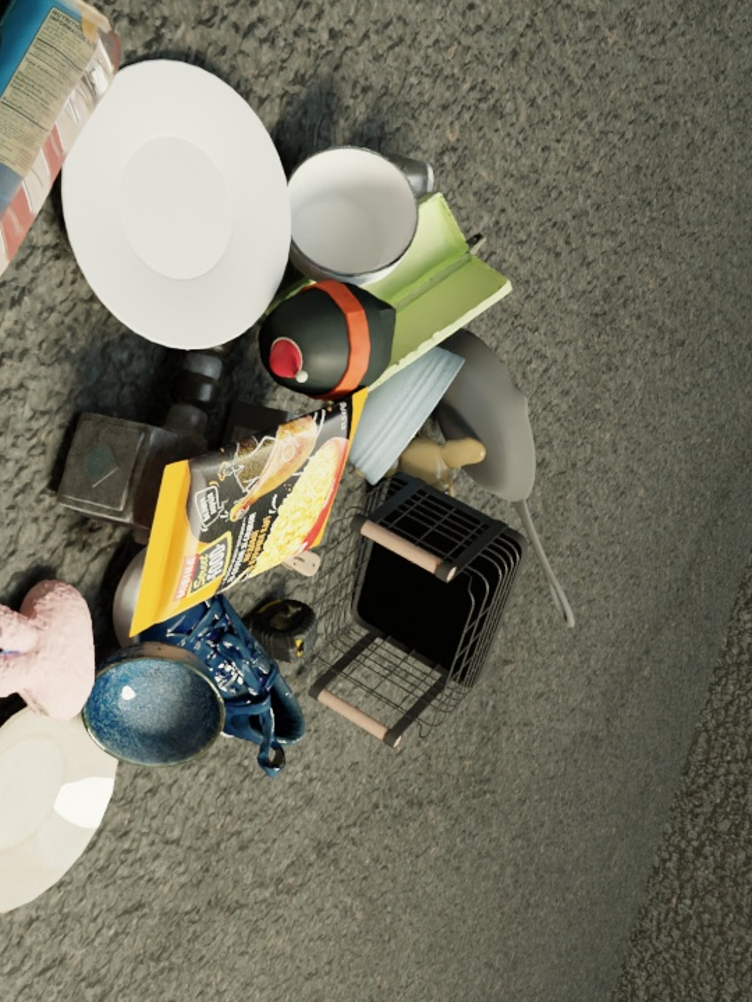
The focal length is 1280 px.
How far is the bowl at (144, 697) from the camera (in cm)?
103.6
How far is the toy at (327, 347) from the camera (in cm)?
101.6
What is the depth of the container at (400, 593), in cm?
128.9
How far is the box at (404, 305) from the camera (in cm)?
111.6
